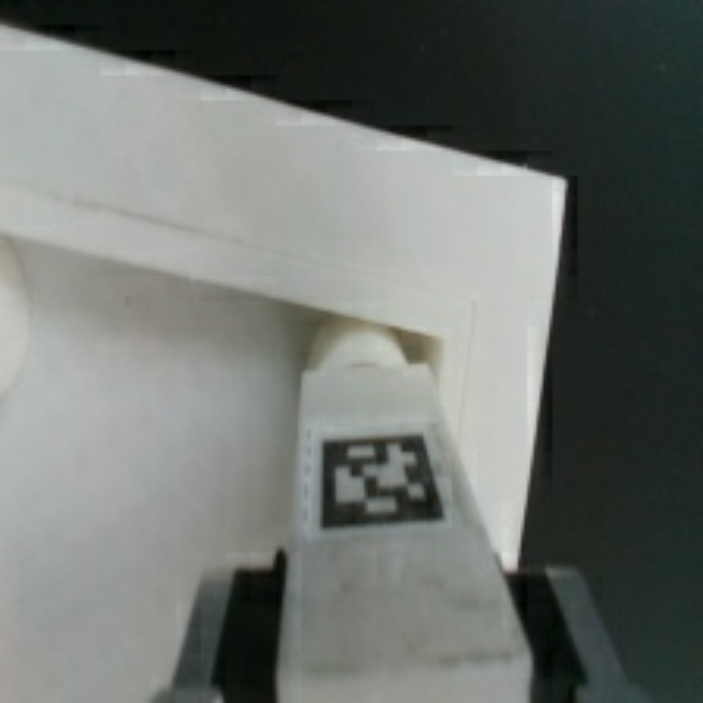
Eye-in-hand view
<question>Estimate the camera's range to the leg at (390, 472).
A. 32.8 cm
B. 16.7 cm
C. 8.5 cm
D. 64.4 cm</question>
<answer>C</answer>
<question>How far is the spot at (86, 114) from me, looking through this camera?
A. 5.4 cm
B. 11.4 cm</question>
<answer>B</answer>
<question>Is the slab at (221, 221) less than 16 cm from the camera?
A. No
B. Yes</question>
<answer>B</answer>
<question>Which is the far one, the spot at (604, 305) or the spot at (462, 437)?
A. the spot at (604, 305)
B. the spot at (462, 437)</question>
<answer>A</answer>
